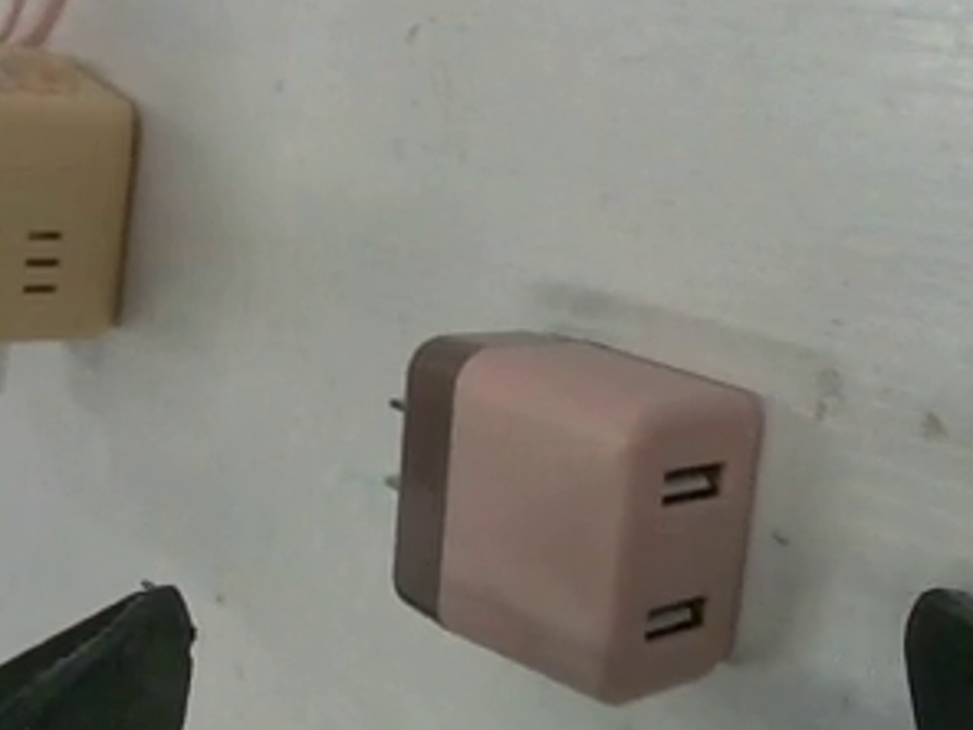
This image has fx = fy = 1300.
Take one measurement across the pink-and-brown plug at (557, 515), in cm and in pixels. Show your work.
Actual size ≈ 4.9 cm
Opposite edges: (399, 493), (748, 542)
Size in pixels = sqrt((748 - 399)^2 + (542 - 493)^2) = 352 px
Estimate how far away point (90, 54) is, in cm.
31.1
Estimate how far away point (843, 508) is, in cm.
16.0
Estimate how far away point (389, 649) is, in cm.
23.9
